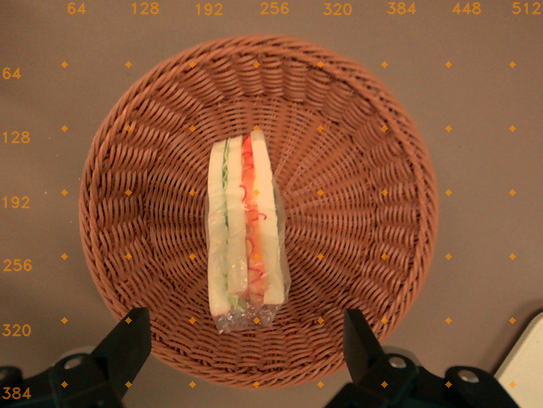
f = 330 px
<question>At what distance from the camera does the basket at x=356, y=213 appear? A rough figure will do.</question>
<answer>Approx. 309 millimetres.</answer>
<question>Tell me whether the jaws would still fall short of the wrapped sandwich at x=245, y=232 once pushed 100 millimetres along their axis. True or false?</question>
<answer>False.</answer>
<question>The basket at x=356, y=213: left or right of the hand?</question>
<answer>Right.</answer>
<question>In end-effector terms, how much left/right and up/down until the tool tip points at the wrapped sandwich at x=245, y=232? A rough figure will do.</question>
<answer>6 millimetres to the left, 28 millimetres up.</answer>
